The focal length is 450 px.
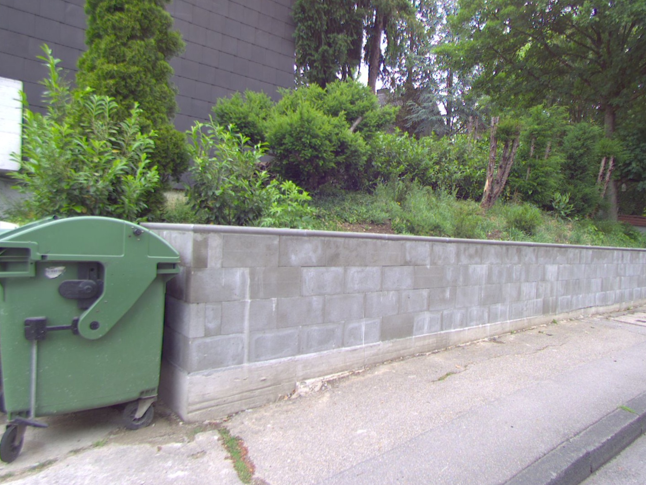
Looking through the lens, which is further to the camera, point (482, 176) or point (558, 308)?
point (482, 176)

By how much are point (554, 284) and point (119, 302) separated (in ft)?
20.4

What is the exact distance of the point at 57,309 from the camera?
9.41ft

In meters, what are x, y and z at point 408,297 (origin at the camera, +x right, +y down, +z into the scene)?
(0.93, 0.57, 4.79)

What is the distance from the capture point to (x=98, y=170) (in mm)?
4495

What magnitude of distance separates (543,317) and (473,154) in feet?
20.0

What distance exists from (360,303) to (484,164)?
331 inches

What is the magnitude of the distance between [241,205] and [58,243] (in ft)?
8.61

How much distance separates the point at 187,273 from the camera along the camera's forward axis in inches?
137

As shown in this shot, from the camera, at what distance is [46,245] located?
109 inches

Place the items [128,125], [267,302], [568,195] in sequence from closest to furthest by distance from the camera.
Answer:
1. [267,302]
2. [128,125]
3. [568,195]

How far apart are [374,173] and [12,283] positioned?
7415mm

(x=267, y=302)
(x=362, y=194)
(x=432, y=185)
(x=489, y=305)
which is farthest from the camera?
(x=432, y=185)

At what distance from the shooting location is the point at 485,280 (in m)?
5.66

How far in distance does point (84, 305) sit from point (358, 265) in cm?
234

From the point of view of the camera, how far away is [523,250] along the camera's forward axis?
6212mm

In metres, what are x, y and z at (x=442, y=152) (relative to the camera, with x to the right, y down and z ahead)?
(2.92, -2.12, 10.86)

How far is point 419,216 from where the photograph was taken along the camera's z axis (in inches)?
299

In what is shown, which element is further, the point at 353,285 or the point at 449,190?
the point at 449,190

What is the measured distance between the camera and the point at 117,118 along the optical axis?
4.91 metres

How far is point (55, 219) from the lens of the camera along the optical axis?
3375 millimetres

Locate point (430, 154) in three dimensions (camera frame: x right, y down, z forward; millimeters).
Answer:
(2508, -1969, 10375)
